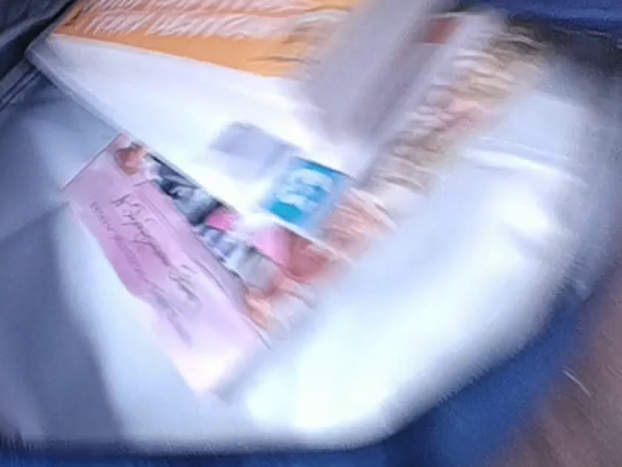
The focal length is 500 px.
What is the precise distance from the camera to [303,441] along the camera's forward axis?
15.6 cm

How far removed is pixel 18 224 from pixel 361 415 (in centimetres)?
17.8

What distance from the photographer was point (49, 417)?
0.543ft

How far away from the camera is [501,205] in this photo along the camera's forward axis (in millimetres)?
170

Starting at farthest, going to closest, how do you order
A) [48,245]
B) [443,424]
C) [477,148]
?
[48,245] > [477,148] > [443,424]

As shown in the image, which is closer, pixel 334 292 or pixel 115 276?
pixel 334 292

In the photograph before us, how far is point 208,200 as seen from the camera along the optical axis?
0.188 meters

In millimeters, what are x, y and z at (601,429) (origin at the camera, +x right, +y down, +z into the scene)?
(111, 72, 159)

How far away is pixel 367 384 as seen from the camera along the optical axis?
15.9 centimetres

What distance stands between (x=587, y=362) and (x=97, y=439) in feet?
0.613

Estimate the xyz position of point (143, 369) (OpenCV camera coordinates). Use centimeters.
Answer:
(-6.1, 5.0, 17.2)

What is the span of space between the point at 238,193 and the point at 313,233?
0.033m

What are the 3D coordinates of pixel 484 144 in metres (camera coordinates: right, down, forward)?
(0.064, -0.033, 0.176)

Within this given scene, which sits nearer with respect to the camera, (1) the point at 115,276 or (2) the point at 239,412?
(2) the point at 239,412

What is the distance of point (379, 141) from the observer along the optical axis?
6.79 inches

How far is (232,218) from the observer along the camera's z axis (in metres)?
0.181

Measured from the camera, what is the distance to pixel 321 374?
162 millimetres

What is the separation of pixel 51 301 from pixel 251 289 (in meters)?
0.092

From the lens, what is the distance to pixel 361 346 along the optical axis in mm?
164

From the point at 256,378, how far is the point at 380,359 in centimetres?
4.2

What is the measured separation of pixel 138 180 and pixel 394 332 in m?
0.122

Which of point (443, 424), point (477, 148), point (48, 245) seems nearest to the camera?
point (443, 424)

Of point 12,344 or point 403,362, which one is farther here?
point 12,344
